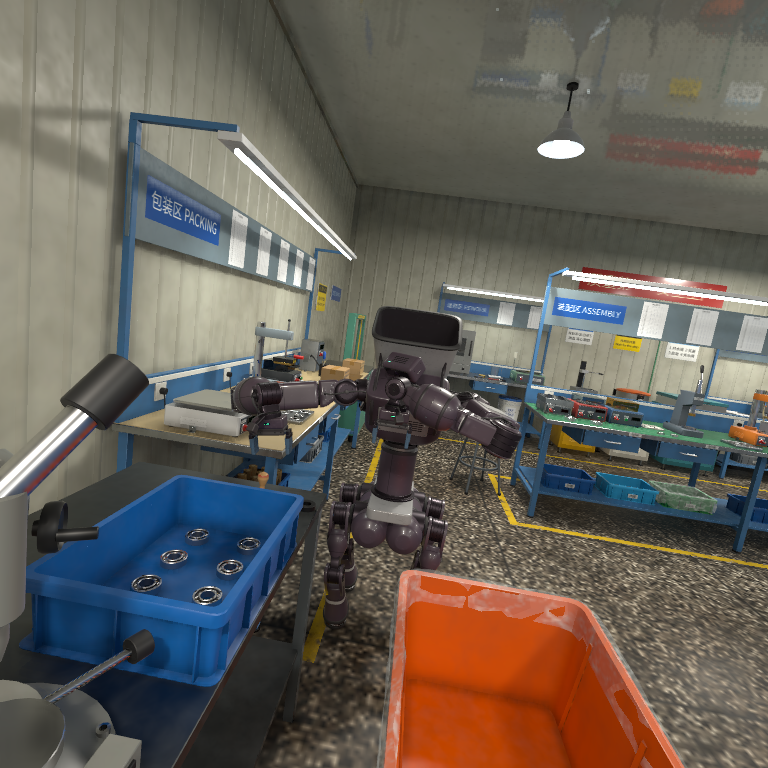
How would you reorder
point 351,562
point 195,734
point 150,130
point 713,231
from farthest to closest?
point 713,231
point 351,562
point 150,130
point 195,734

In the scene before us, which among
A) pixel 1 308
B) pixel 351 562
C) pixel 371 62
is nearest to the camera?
pixel 1 308

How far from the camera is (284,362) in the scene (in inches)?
97.50

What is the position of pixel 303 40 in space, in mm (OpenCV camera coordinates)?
(-552, -2355, 2978)

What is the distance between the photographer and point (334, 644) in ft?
5.927

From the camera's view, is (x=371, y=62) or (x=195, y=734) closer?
(x=195, y=734)

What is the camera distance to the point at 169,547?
0.953 m

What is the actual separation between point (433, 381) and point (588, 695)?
1078 millimetres

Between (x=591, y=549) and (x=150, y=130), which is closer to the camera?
(x=150, y=130)

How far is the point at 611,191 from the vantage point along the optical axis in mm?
4931

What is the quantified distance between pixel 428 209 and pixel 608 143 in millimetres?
2585

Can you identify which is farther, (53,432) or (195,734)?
(195,734)

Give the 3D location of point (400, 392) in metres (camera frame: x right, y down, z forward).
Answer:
(0.051, 0.026, 1.336)

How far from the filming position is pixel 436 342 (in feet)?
6.056

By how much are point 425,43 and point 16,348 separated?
9.641ft

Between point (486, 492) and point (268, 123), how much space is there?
10.726ft

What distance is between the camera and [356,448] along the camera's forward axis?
4.533 meters

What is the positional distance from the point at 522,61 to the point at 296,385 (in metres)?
2.762

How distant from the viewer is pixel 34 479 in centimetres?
39.9

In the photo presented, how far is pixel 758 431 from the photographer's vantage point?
3437 mm

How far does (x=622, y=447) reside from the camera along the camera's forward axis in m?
3.256

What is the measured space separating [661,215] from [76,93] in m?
6.216

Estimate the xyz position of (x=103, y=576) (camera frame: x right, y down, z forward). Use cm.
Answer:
(-52.3, 35.9, 81.0)
